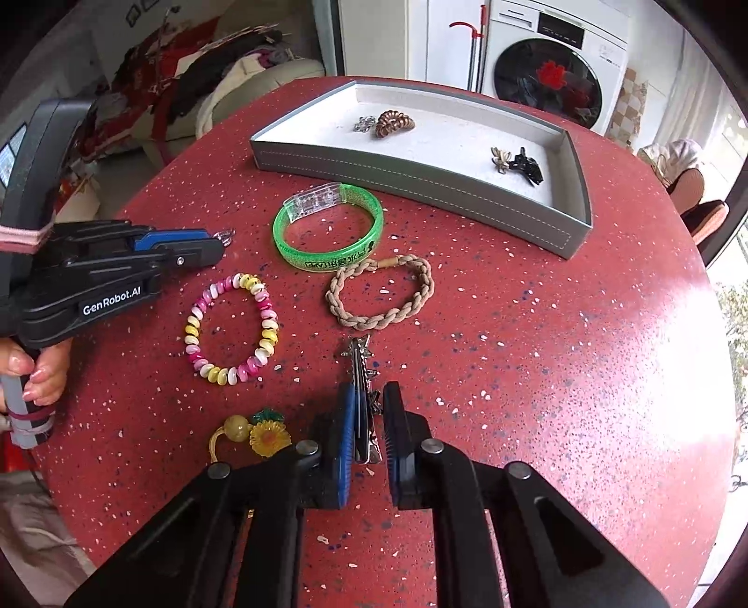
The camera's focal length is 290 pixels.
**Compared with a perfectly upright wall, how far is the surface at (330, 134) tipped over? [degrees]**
90

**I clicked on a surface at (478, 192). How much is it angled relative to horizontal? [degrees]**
87

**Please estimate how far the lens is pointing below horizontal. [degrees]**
58

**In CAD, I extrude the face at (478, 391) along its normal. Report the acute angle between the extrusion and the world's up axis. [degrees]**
0

